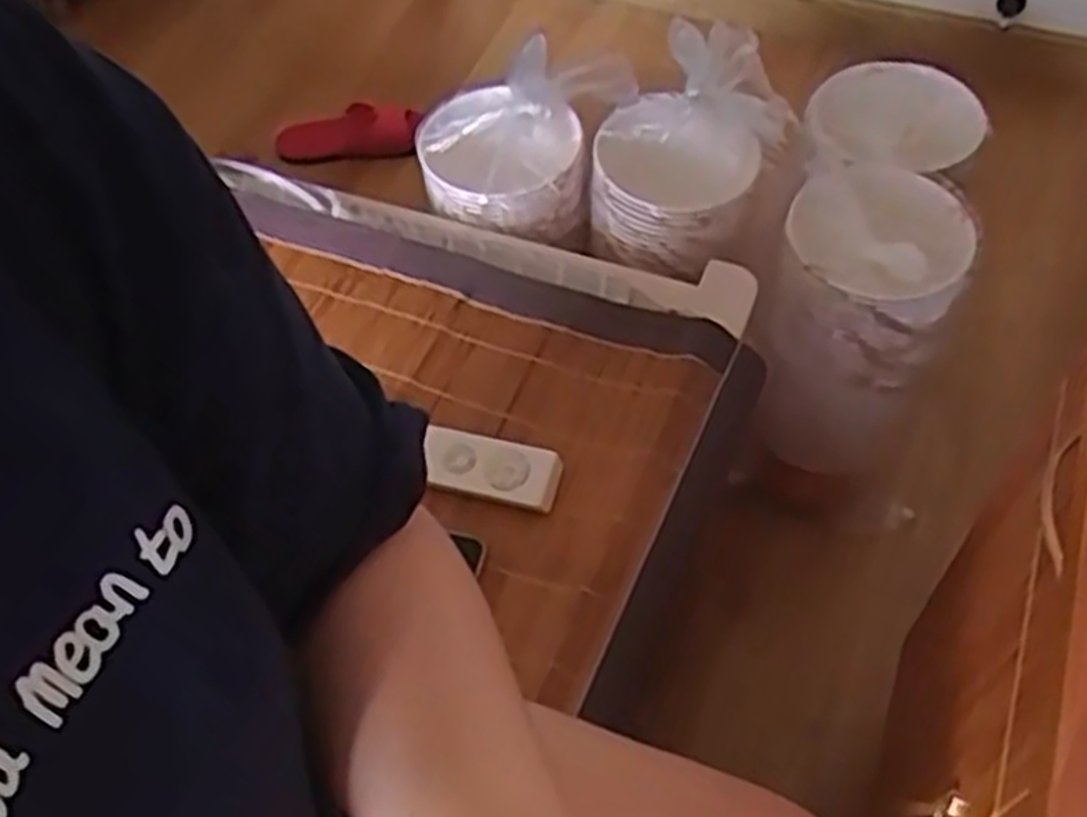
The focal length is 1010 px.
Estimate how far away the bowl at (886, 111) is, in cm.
104.6
